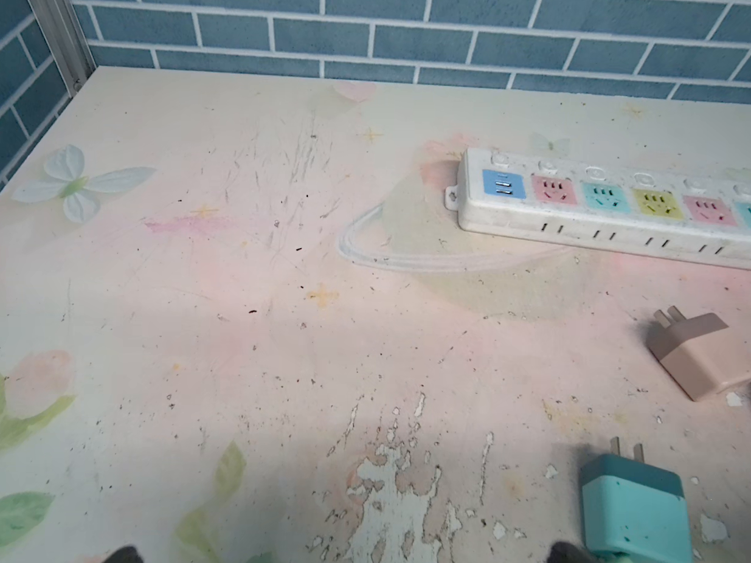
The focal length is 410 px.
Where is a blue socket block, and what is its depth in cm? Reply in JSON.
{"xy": [605, 196], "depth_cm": 33.5}
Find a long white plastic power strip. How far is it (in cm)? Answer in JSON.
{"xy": [540, 199], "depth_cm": 33.0}
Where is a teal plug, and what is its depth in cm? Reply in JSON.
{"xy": [633, 495], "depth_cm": 20.4}
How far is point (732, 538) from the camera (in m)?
0.219
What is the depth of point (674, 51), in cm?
50.2
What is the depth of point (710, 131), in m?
0.467
